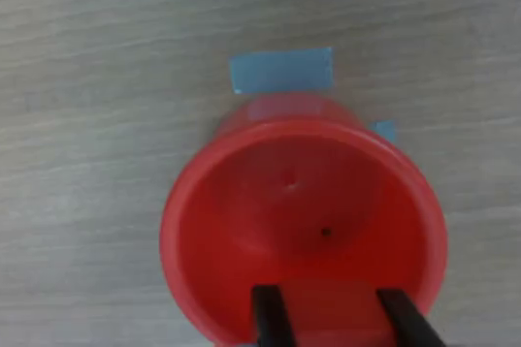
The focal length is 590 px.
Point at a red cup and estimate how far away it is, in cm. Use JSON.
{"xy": [303, 225], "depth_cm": 27.0}
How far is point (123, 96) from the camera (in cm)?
27.0
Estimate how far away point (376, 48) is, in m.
0.253
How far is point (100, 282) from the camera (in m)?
0.297
